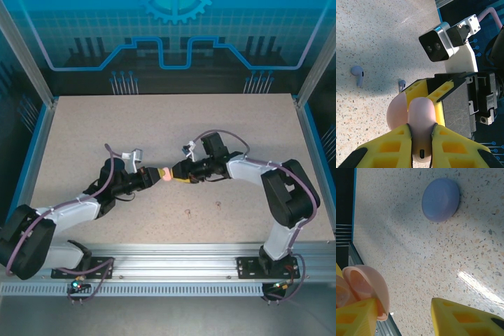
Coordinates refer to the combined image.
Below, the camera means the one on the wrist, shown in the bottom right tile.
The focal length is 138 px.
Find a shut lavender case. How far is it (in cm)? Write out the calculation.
Pixel: (440, 199)
Edges: (439, 222), (441, 178)
Apparent size = sqrt((441 - 439)**2 + (222 - 178)**2) = 44 px
Physical size ~ 4.7 cm
Distance = focal length * physical size / apparent size = 138 * 4.7 / 44 = 14.7 cm
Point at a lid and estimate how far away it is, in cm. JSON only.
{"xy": [371, 290], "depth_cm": 9.0}
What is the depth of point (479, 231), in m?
0.134
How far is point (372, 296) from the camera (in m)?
0.089
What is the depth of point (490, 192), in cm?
12.3
